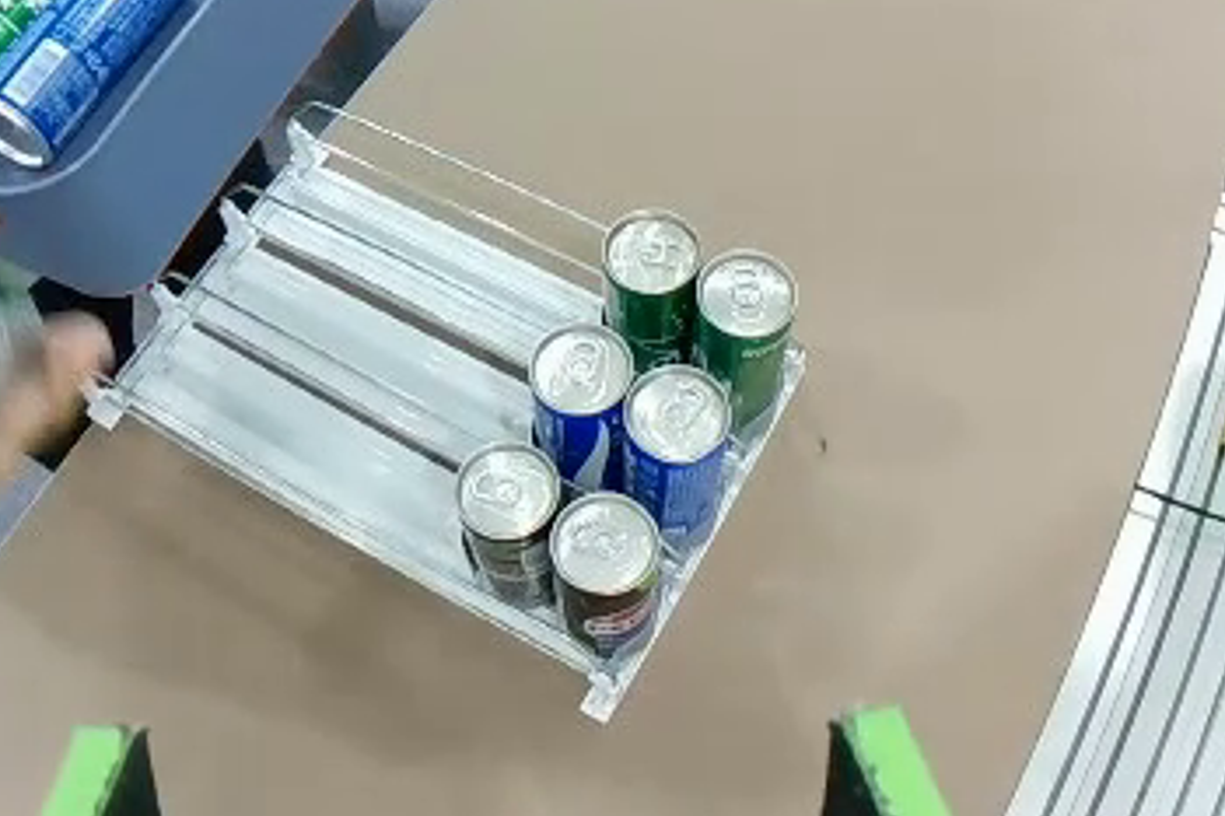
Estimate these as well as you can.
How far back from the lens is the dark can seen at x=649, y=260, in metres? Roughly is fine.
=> 0.64
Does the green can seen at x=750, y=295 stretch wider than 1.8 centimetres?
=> yep
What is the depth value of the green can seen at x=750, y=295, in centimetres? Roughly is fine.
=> 63
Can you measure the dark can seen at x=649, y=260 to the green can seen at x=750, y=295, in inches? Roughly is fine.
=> 2
